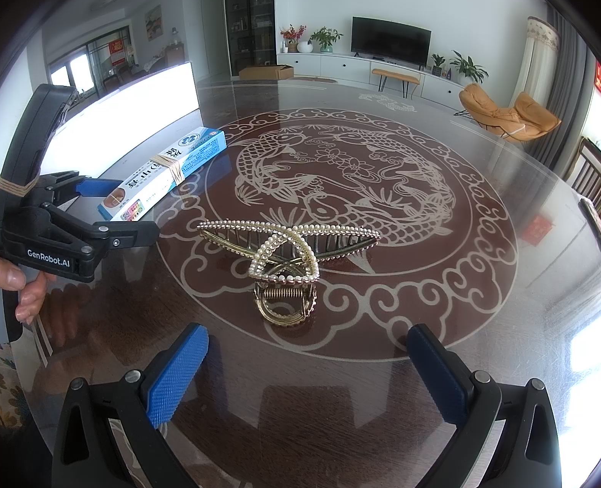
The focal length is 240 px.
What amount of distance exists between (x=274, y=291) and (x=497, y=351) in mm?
142

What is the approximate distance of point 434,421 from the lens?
7.7 centimetres

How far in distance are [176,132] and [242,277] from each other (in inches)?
11.52

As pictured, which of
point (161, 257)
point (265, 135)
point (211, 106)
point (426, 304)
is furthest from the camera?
point (211, 106)

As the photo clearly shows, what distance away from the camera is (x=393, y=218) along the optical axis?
163 mm

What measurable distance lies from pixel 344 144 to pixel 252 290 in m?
0.187

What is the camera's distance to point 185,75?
29.8 cm

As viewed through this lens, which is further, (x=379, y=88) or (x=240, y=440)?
(x=379, y=88)

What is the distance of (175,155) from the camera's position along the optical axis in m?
0.189

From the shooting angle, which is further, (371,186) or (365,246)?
(371,186)

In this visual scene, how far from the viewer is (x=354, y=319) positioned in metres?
0.117

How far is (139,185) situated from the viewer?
16.5cm

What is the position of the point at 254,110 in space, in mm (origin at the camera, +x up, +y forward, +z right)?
(211, 322, -72)

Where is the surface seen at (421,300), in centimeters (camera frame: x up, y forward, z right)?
(-3.2, 12.1, 7.1)

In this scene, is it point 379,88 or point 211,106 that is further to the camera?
point 379,88

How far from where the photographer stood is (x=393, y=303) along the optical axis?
12.1cm

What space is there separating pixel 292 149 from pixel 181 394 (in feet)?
0.737

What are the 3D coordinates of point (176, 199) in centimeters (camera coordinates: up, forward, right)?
(4.1, 18.5, -11.0)

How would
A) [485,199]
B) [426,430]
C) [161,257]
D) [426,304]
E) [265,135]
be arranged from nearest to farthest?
[426,430]
[426,304]
[161,257]
[485,199]
[265,135]

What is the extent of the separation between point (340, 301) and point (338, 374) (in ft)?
0.129

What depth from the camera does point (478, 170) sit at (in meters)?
0.221

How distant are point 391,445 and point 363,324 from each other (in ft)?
0.219

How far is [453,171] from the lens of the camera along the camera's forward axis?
0.213 meters
